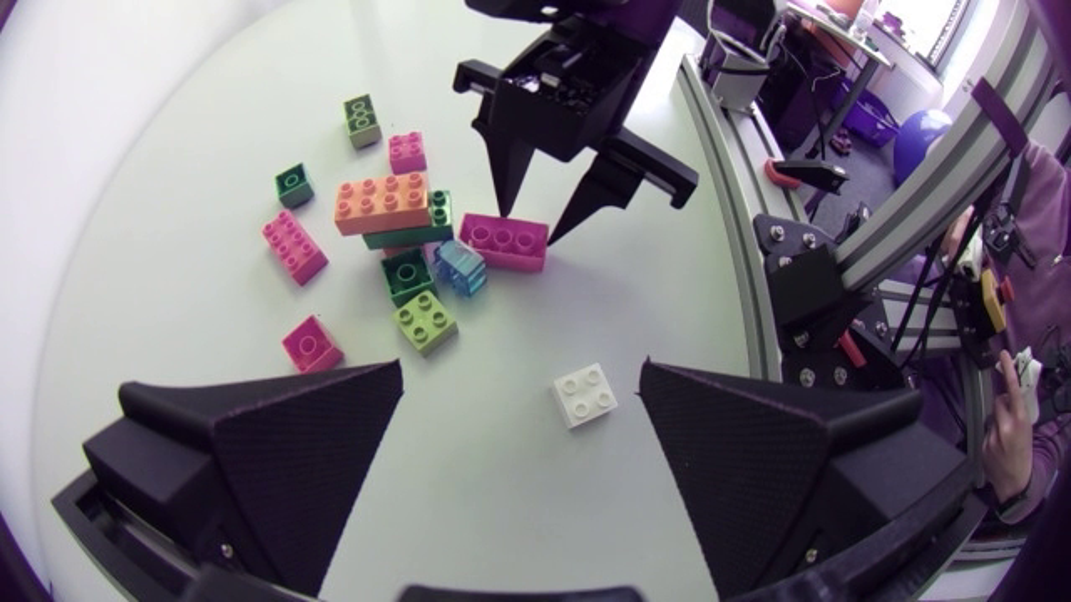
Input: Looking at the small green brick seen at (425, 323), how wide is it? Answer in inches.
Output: 1.1
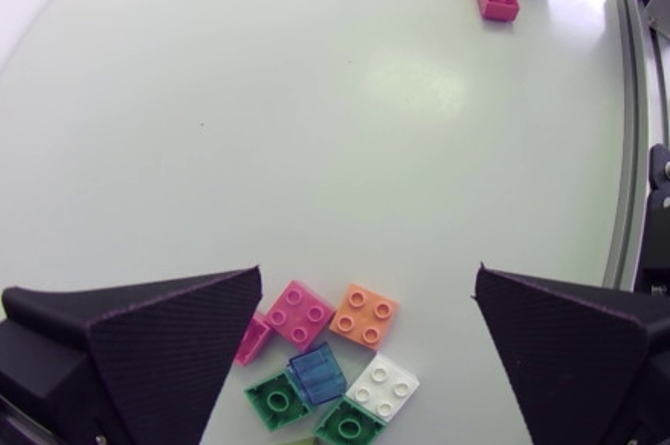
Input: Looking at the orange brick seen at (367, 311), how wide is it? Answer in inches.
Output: 1.2
